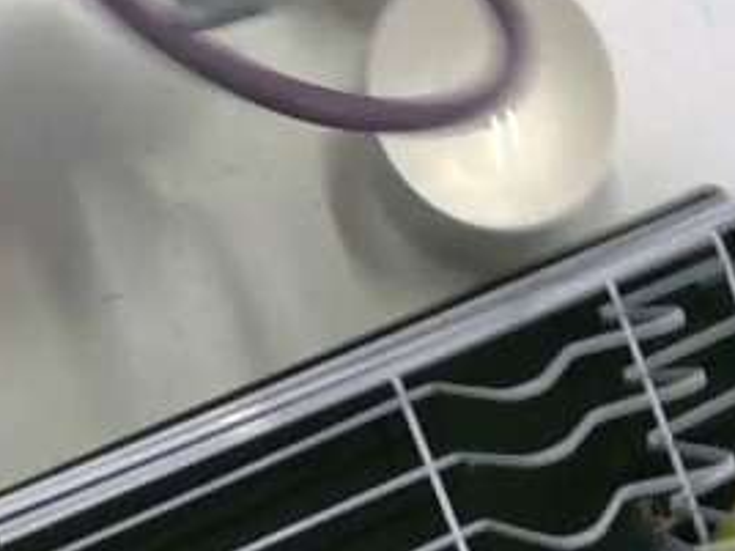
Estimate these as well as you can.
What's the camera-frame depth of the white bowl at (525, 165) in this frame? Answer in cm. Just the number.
50

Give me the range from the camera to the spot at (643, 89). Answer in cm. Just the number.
57

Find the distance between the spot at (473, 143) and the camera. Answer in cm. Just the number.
51

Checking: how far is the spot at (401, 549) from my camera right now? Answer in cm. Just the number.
43

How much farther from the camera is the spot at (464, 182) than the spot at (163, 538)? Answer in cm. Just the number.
9

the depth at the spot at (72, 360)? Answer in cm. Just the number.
46

